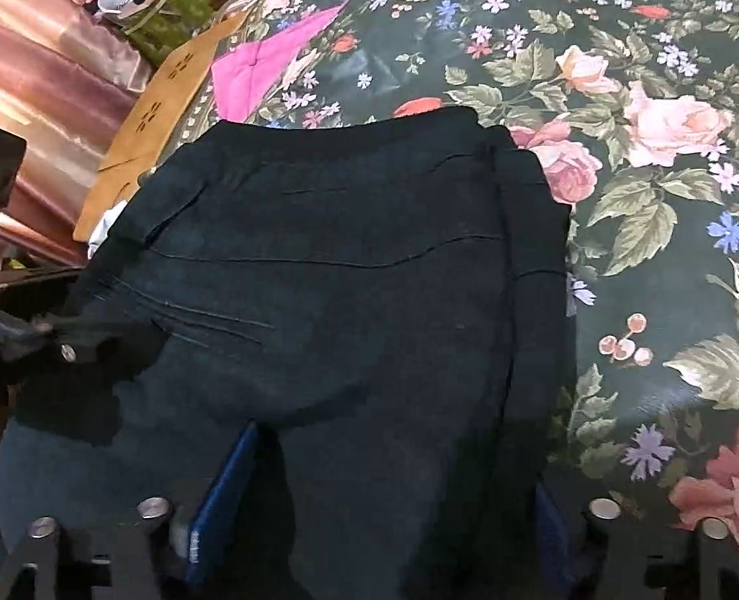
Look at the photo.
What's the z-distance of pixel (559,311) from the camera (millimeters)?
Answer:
about 104 mm
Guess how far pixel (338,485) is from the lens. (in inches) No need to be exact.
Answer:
about 4 in
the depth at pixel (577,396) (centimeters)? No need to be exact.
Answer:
about 11 cm
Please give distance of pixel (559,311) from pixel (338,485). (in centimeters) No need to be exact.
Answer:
about 8 cm
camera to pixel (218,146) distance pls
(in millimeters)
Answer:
about 198 mm
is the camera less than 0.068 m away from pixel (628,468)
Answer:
no
